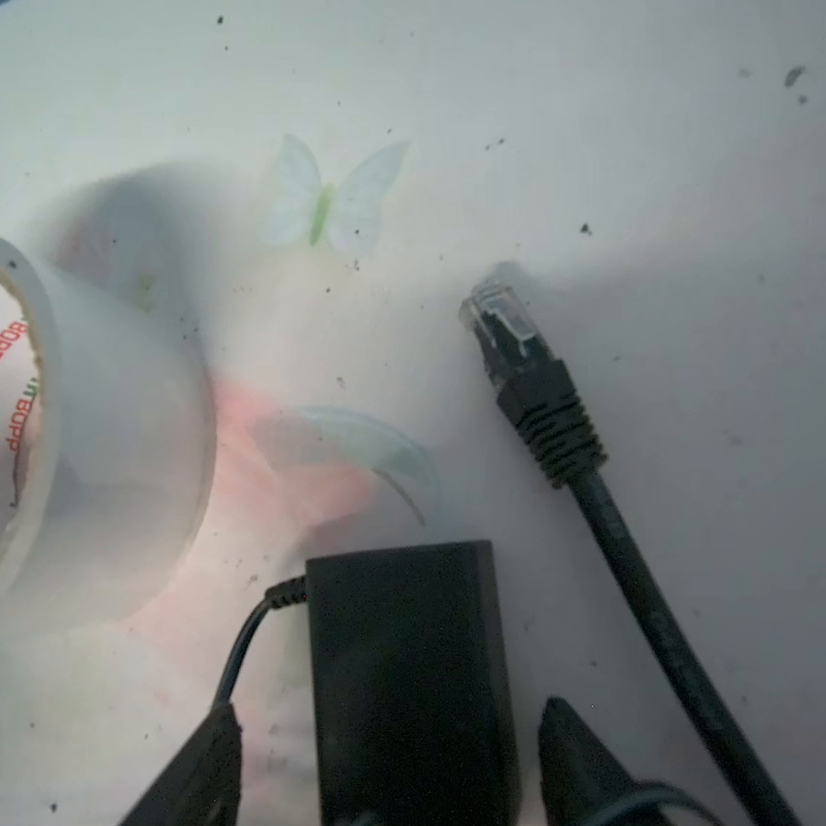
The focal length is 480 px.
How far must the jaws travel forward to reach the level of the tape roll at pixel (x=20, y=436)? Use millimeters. 88 millimeters
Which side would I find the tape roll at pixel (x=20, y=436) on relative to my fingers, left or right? left
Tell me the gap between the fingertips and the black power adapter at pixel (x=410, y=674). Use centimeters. 1.6 centimeters
